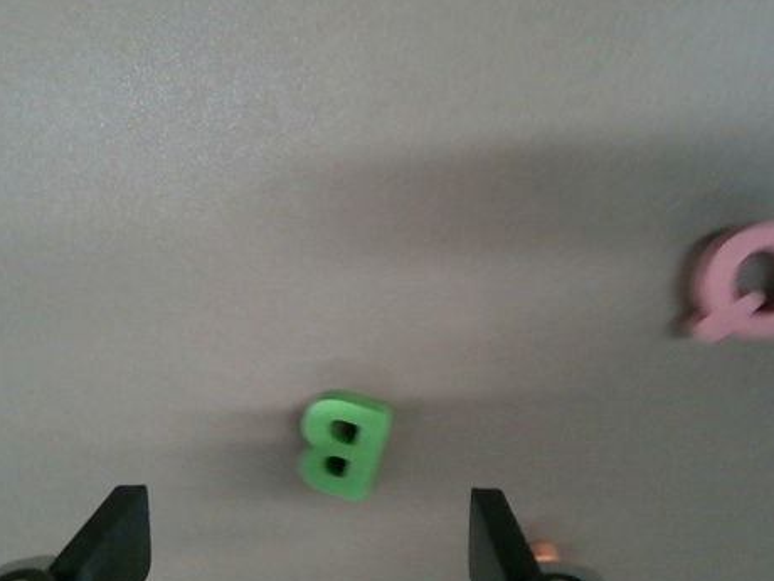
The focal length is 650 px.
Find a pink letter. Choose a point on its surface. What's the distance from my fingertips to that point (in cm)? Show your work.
Where the fingertips would meet: pixel (307, 533), depth ≈ 16.4 cm
Pink letter: pixel (731, 312), depth ≈ 18.2 cm
Forward = object depth − fingertip depth = 18.2 − 16.4 = 1.8 cm
Right of the fingertips ≈ 11.8 cm
Down from the fingertips ≈ -5.5 cm
Total distance = √(forward² + right² + down²) = √(1.8² + 11.8² + (-5.5)²) = 13.1 cm
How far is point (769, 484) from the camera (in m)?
0.200
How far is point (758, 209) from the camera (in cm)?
18.4
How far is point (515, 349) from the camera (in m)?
0.198
